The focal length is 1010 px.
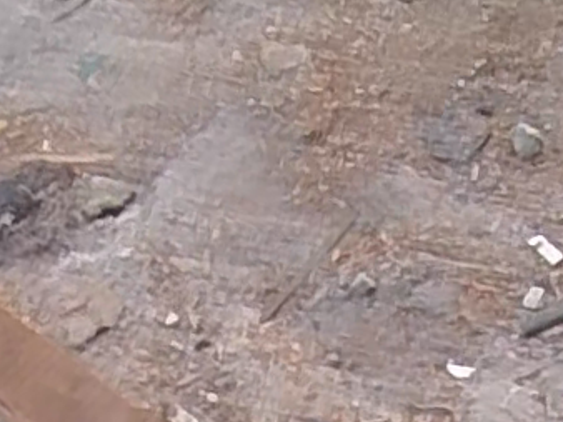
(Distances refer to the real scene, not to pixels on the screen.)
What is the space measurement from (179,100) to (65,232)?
0.414 feet

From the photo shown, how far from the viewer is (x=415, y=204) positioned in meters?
0.696

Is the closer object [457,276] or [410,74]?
[457,276]

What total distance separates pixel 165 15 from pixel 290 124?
0.486ft

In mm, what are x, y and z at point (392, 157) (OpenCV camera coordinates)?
(79, -38, 717)

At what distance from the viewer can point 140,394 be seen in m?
0.641

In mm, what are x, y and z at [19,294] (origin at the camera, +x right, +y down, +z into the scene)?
(-168, 53, 686)

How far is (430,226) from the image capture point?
2.252 ft

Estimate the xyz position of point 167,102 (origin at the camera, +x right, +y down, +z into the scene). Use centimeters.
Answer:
(-8.3, -8.0, 75.4)

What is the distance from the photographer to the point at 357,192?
2.301ft

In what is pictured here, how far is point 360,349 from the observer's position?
64.7 centimetres

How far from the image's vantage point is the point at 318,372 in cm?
64.0

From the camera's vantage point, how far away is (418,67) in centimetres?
75.7

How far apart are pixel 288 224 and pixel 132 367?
0.137 meters

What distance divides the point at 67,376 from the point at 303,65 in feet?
0.935

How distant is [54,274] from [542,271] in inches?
12.68

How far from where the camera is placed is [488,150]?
71.7 cm

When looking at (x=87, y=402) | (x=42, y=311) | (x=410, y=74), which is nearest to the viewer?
(x=87, y=402)

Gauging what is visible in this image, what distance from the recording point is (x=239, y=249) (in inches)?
27.16

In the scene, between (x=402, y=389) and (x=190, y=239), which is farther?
(x=190, y=239)

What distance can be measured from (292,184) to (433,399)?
18.3 cm

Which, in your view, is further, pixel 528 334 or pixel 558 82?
pixel 558 82

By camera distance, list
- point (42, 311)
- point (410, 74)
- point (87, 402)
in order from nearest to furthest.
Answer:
point (87, 402), point (42, 311), point (410, 74)
